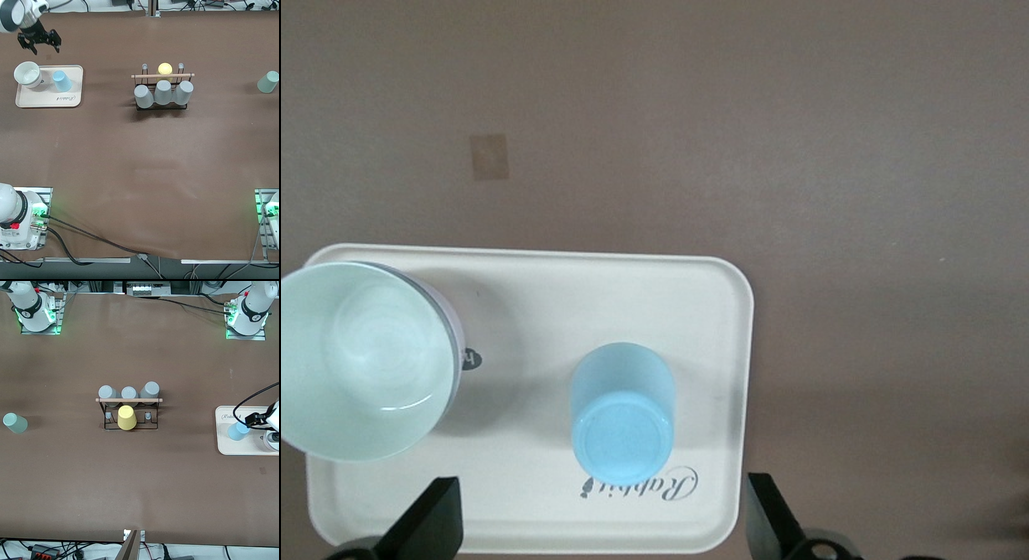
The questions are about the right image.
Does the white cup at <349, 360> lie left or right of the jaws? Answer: left
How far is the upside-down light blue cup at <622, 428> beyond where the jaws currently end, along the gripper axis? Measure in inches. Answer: 3.9 in
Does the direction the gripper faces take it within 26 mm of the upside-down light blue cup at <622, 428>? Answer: yep
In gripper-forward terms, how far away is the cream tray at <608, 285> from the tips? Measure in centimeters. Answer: 17.5 cm
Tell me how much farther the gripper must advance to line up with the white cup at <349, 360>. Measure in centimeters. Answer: 15.2 cm
